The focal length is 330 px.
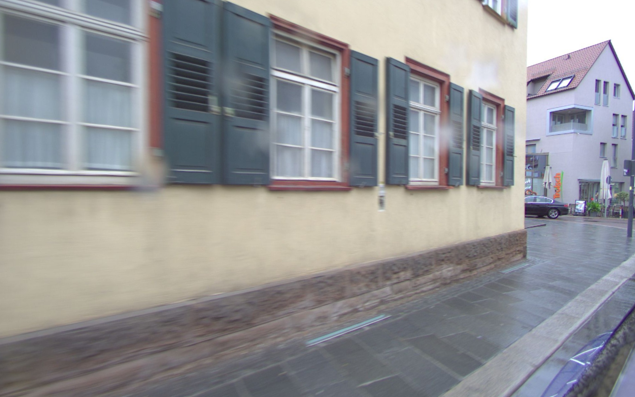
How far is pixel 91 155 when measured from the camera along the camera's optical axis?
7.74ft

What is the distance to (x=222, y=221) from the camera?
2830 mm

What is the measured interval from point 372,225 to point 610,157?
1602 inches

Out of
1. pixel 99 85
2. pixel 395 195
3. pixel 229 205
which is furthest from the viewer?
pixel 395 195

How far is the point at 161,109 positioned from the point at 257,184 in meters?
0.97

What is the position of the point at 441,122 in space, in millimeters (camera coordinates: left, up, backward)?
(-1918, 1136, -5193)

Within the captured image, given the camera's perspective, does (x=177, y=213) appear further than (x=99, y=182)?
Yes

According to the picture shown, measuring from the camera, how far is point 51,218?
6.85ft

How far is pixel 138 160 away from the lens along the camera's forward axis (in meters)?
2.51

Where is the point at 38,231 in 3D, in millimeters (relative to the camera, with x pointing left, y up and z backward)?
(1727, -196, -2051)

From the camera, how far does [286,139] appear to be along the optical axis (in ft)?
11.2

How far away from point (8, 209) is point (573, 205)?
3322cm

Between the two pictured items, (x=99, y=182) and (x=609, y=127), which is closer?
(x=99, y=182)

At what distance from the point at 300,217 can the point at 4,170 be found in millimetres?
2234

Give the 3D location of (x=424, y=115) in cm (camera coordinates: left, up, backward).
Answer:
(-157, 118, -493)

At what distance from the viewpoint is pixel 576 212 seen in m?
26.0

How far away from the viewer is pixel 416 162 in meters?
4.91

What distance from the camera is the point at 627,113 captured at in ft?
112

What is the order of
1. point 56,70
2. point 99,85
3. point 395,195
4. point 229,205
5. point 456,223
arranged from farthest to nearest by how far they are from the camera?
point 456,223
point 395,195
point 229,205
point 99,85
point 56,70

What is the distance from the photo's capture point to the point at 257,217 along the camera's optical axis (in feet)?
10.0

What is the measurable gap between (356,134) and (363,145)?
0.16 m

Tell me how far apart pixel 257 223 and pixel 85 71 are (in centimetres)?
168
